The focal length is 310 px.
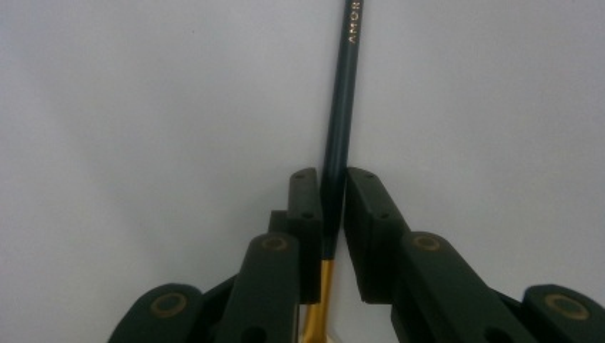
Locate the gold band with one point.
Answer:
[323,287]

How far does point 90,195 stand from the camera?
0.11 meters

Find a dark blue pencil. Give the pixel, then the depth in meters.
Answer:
(343,107), 0.103 meters

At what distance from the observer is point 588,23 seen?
10.1 cm

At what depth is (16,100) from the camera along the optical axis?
0.11 metres

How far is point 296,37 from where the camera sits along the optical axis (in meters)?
0.10

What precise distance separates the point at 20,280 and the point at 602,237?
209mm

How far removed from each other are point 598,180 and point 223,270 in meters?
0.13

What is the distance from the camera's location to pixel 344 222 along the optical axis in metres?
0.09

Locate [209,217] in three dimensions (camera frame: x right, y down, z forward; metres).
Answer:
(-0.033, 0.016, 0.110)

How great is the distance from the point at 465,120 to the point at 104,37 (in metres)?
0.13

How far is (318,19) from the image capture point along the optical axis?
0.337 feet

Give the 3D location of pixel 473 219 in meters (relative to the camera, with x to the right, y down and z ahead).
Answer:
(0.060, 0.017, 0.108)

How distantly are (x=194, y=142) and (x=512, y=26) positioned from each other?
0.11 meters

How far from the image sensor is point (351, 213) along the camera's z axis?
0.283 feet

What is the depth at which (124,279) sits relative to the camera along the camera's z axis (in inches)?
4.44
